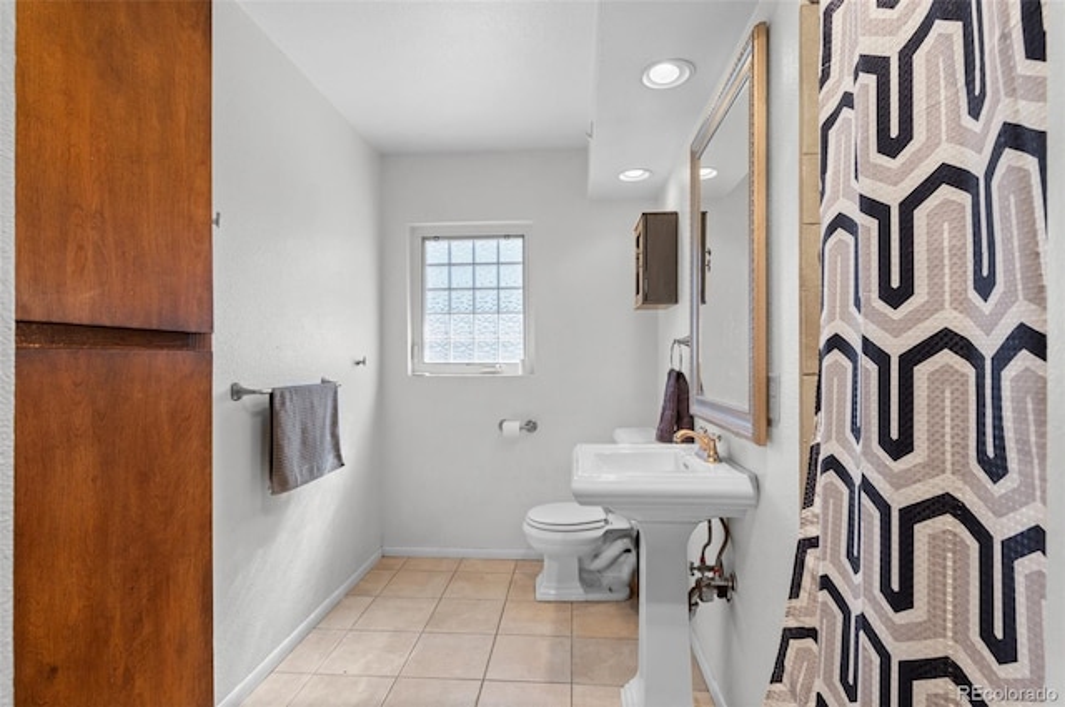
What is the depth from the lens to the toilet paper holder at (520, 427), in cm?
336.5
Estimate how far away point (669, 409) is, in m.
2.480
